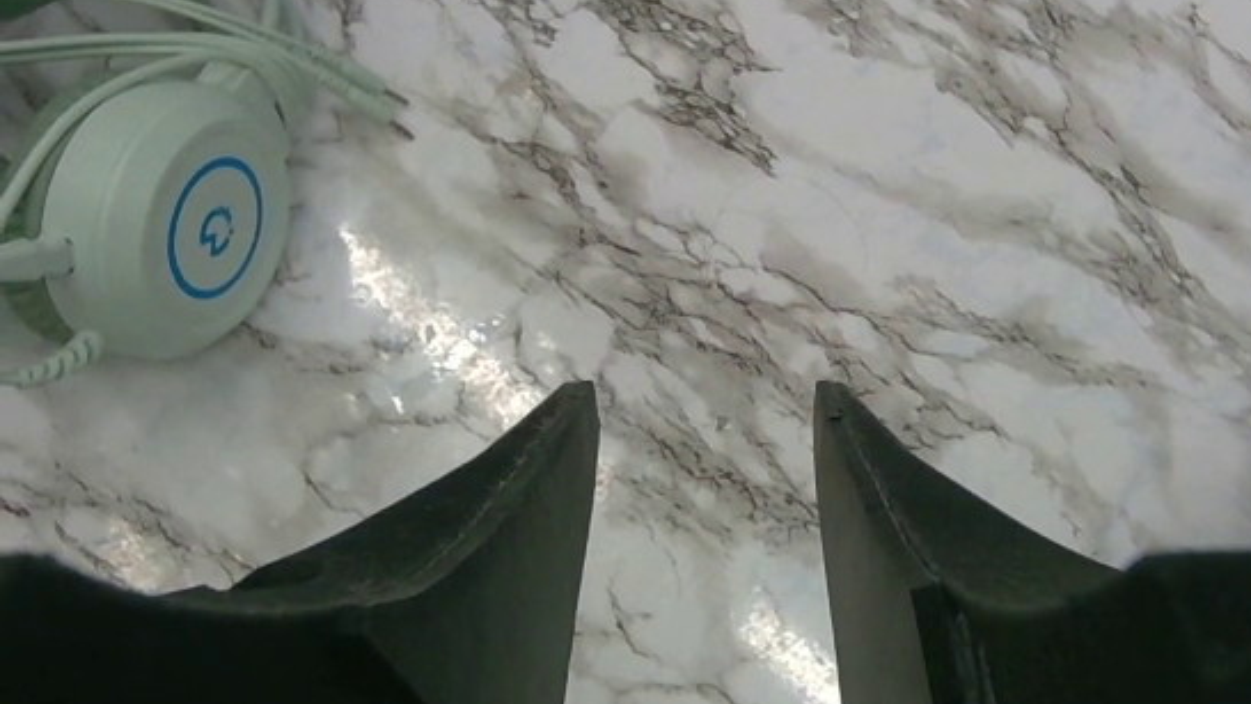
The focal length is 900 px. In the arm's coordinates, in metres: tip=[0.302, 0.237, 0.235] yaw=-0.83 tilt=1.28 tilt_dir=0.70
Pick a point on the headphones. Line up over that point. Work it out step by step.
Headphones: pixel (145, 189)
Going straight down, the gripper lands at: (645, 558)
Gap right in the picture ≈ -0.165 m
Gap up in the picture ≈ 0.100 m
Picture right, in the arm's axes = (cos(yaw), sin(yaw)) = (cos(-0.83), sin(-0.83)) = (0.675, -0.738)
Picture up, in the arm's axes = (-sin(yaw), cos(yaw)) = (0.738, 0.675)
Move = gap right * picture right + gap up * picture up = -0.165 * (0.675, -0.738) + 0.100 * (0.738, 0.675) = (-0.038, 0.189) m
Goal = tip + move = (0.302, 0.237) + (-0.038, 0.189) = (0.264, 0.426) m
Distance to move = sqrt((-0.038)^2 + 0.189^2) = 0.193 m
Lined up before moving (within 0.02 m)? 0.193 >= 0.02, so no
